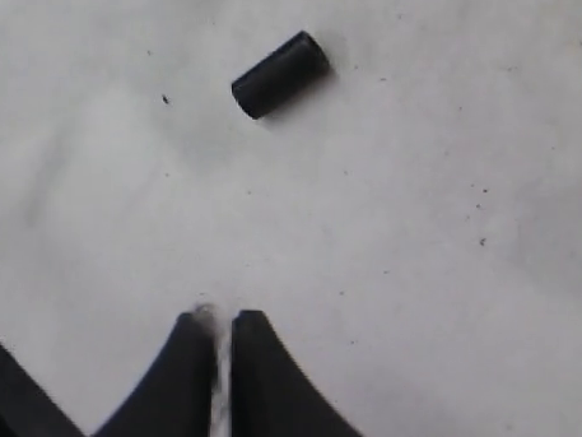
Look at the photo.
Could you tell me how long the sleeve at <282, 74> is in the real world (mm)? Leave out the unit.
=> 34
Determine whether the sleeve at <282, 74> is wider than 30mm.
=> No.
